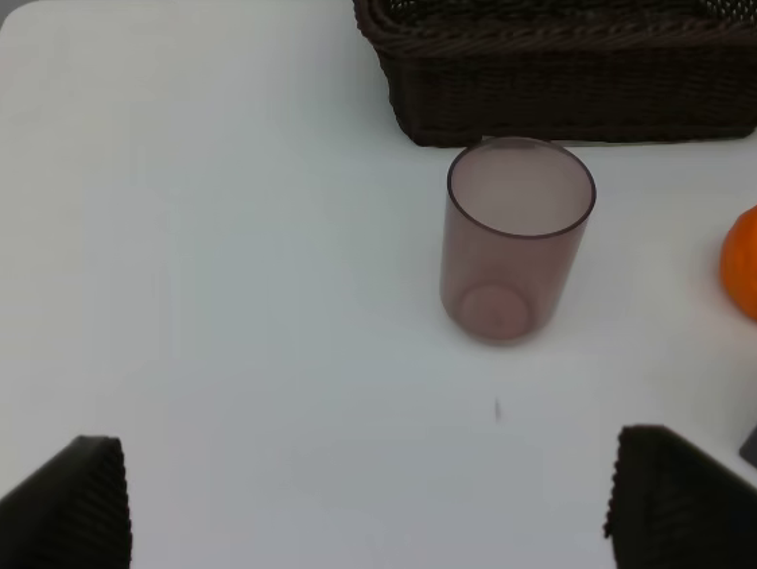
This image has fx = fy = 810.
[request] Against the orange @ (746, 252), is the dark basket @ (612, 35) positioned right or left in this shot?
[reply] left
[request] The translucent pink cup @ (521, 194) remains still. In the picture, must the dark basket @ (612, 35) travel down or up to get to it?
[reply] down
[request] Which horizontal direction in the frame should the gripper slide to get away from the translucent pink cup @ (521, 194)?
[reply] left
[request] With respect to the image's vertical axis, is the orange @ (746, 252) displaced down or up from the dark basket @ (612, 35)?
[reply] down
